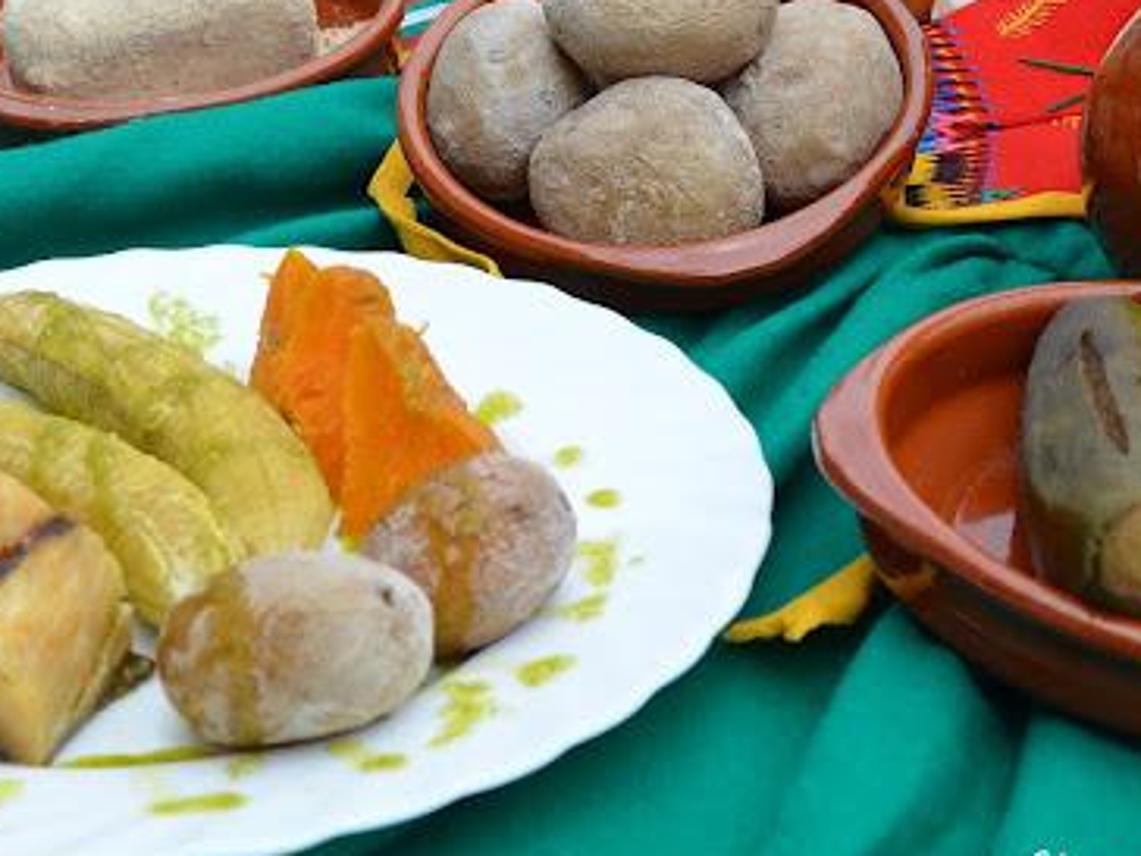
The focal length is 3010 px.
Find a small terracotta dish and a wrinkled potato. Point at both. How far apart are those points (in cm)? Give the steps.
Small terracotta dish: at (1101, 660), depth: about 67.0 cm
Wrinkled potato: at (296, 647), depth: about 65.6 cm
Gap across the image: about 17.8 cm
Depth gap = 67.0 - 65.6 = 1.4 cm
Distance = sqrt(gap across the image^2 + depth gap^2) = sqrt(17.8^2 + 1.4^2) = 17.9 cm
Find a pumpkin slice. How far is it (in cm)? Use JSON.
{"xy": [315, 349], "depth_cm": 80.1}
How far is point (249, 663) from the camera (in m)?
0.66
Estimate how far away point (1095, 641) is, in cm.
66.2
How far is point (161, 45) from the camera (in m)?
1.04
